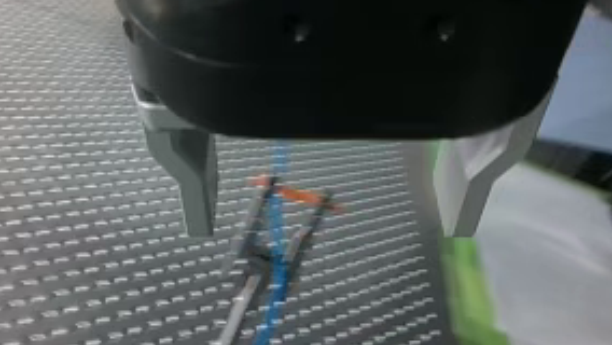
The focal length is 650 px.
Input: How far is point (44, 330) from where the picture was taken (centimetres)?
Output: 37.1 centimetres
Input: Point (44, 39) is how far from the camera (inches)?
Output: 26.8 inches
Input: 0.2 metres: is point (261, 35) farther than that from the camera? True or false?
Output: false
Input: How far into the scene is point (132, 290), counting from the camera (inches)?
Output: 16.7 inches
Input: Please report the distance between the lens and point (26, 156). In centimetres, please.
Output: 50.2 centimetres
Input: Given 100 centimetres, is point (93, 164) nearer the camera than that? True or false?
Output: true
